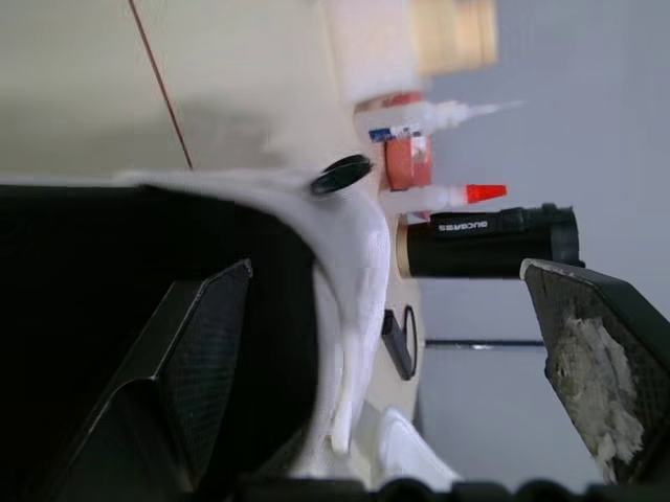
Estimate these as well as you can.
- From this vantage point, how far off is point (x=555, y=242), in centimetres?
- 42.3 cm
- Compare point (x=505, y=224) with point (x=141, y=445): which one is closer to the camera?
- point (x=141, y=445)
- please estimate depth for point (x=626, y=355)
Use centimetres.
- 6.4 cm
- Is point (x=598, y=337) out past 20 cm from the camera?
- no
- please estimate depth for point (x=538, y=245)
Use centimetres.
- 43.2 cm
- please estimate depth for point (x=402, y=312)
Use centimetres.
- 45.6 cm
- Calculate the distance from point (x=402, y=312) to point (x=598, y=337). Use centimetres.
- 39.0 cm
